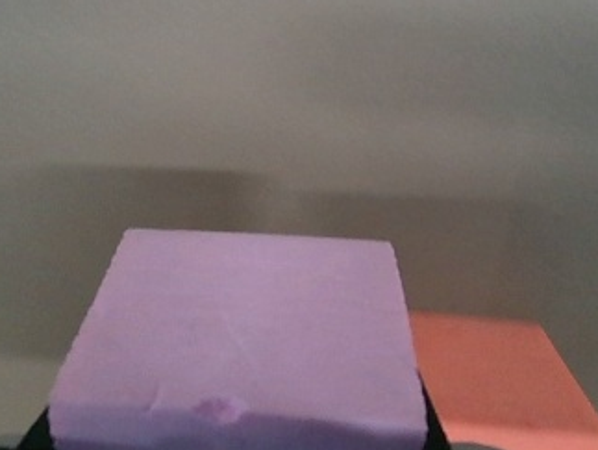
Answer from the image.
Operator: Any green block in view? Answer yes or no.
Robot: no
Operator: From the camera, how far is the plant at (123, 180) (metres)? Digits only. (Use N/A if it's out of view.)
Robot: N/A
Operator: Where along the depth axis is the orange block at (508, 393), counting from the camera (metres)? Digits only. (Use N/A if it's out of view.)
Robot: 0.213
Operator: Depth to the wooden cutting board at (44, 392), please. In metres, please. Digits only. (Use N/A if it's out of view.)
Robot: N/A
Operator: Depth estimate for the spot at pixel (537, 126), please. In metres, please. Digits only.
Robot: 0.232
